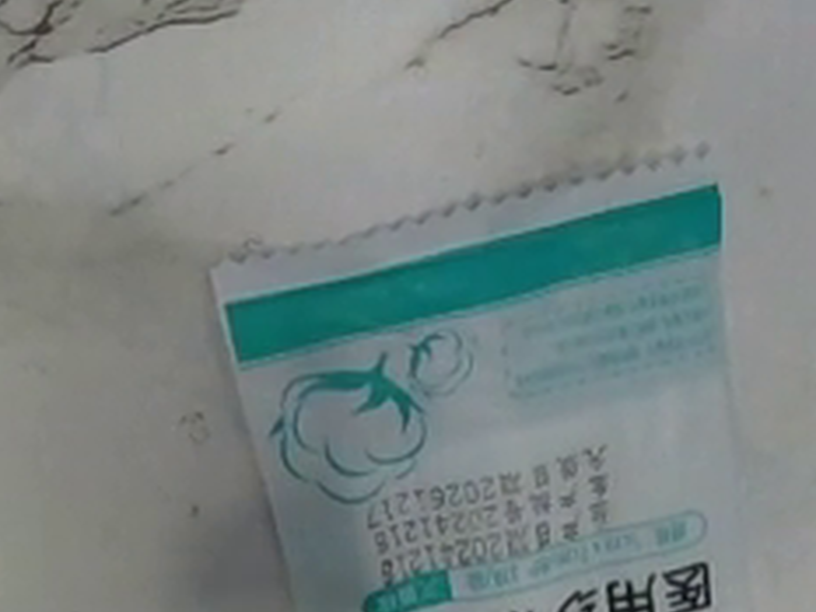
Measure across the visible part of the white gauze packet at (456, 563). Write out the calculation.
Physical size ≈ 5.7 cm
Opposite edges: (299, 601), (735, 497)
Size in the image = sqrt((735 - 299)^2 + (601 - 497)^2) = 448 px
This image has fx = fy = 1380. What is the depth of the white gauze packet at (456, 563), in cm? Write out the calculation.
Distance from the camera = focal length * physical size / size in the image = 1380 * 5.7 / 448 = 17.6 cm
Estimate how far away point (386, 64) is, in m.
0.15
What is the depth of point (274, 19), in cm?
14.7
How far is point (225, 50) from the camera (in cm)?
14.7
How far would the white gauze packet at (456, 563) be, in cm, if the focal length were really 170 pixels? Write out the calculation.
Distance from the camera = focal length * physical size / size in the image = 170 * 5.7 / 448 = 2.2 cm
